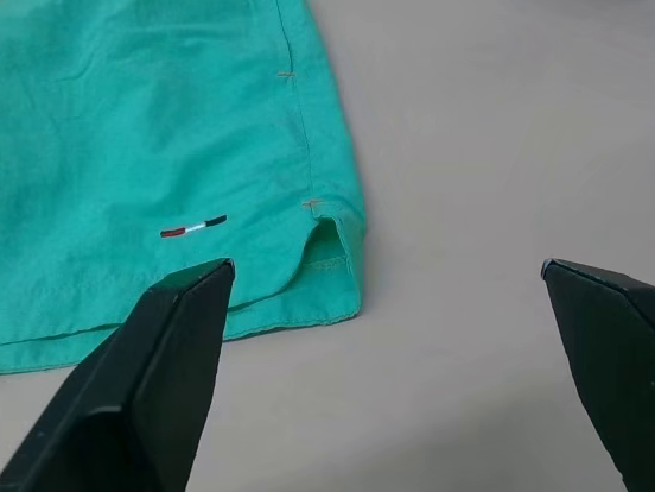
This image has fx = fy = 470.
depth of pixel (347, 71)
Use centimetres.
That's 27.7 cm.
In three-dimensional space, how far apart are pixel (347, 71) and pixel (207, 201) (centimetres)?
~12.1 cm
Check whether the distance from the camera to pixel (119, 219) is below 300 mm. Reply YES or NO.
YES
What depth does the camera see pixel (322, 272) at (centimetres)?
Around 18.8 cm.
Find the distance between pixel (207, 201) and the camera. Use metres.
Estimated at 0.220 m.
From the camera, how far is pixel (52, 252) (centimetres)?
About 21.7 cm.
